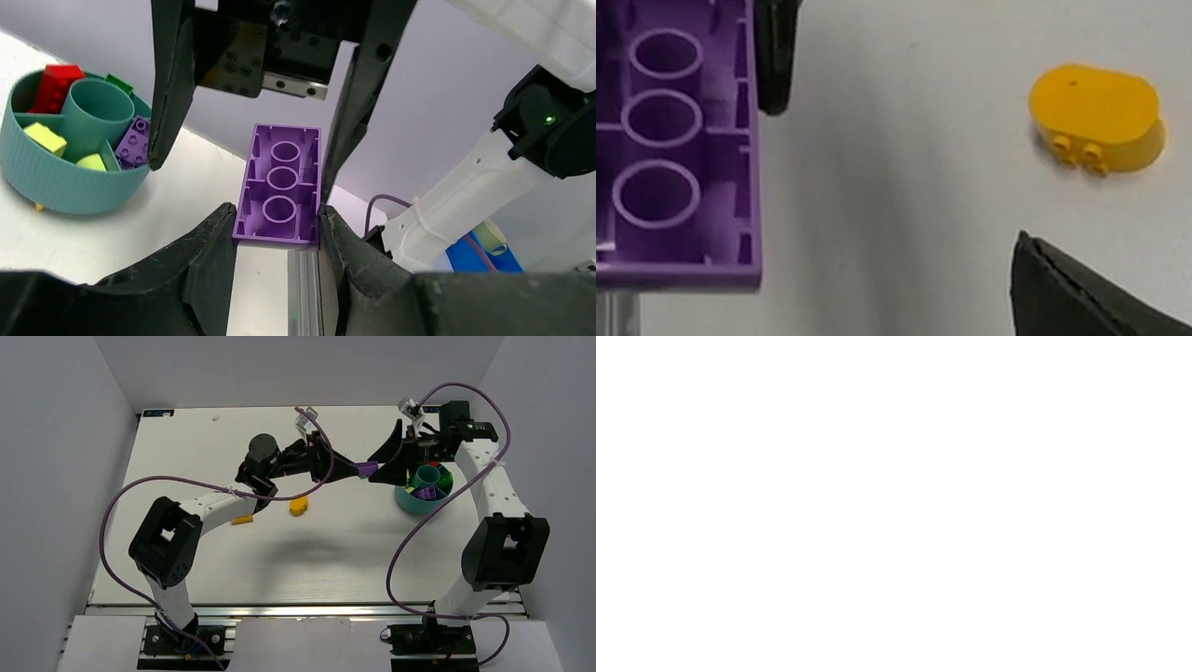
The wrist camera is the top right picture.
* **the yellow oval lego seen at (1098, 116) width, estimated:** 6.1 cm
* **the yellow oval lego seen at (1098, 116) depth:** 39.4 cm
